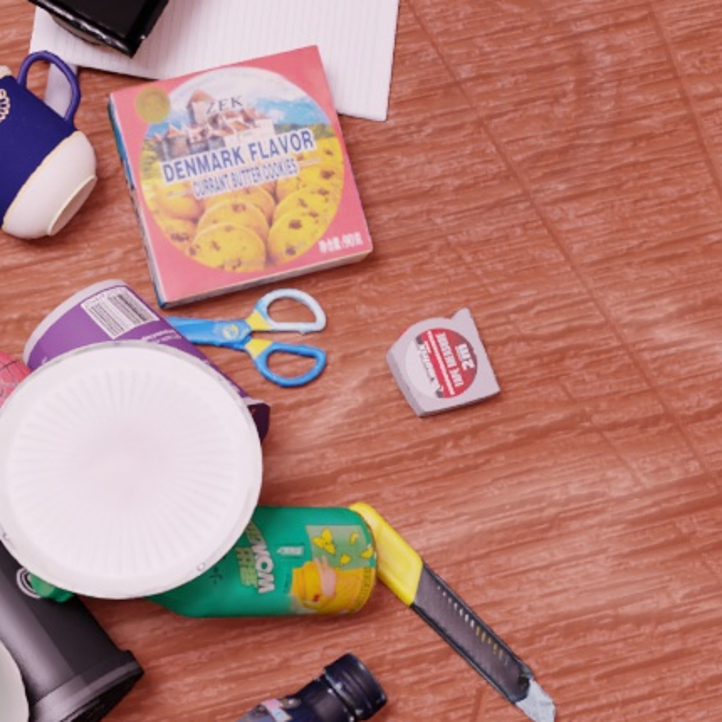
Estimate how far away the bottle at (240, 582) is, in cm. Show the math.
Opposite edges: (17, 572), (377, 563)
Physical size ≈ 21.4 cm
Size in the image = sqrt((377 - 17)^2 + (572 - 563)^2) = 360 px
Focal length ≈ 1540 px
Distance = focal length * physical size / size in the image = 1540 * 21.4 / 360 = 91.5 cm
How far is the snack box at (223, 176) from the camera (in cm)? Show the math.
Opposite edges: (210, 68), (265, 283)
Physical size ≈ 14.6 cm
Size in the image = sqrt((265 - 210)^2 + (283 - 68)^2) = 222 px
Distance = focal length * physical size / size in the image = 1540 * 14.6 / 222 = 101.3 cm
